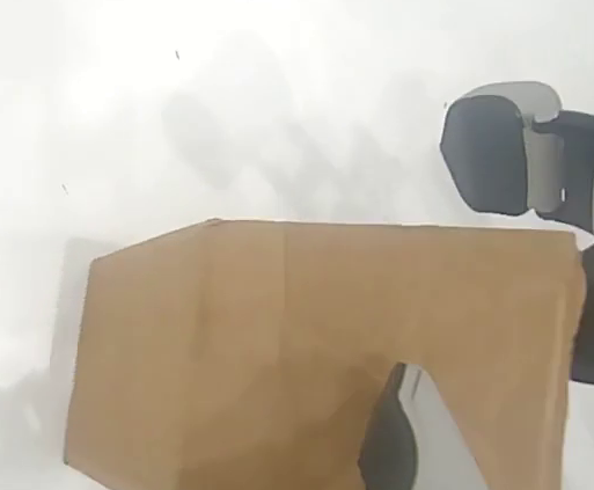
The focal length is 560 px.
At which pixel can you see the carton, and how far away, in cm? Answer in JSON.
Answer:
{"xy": [329, 336], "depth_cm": 14.0}

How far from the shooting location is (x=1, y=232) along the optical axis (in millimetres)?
177

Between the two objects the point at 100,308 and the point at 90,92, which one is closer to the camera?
the point at 100,308

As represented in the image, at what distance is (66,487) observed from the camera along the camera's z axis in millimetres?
180

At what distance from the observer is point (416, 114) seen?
33.6cm

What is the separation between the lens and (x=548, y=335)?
0.484ft

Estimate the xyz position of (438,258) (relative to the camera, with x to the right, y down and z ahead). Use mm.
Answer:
(32, 4, 145)

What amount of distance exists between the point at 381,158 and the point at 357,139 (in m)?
0.018

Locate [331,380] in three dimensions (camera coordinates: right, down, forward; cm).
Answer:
(0.9, 3.2, 13.7)

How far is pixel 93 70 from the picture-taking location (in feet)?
0.690

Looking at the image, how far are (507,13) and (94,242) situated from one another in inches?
12.38

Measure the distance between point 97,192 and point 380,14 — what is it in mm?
189

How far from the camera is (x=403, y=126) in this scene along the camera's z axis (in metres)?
0.327

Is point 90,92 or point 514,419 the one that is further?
point 90,92

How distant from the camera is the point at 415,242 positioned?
0.472ft

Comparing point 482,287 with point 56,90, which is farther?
point 56,90

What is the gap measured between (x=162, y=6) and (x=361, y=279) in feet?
0.513

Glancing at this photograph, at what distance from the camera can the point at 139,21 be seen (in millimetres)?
227
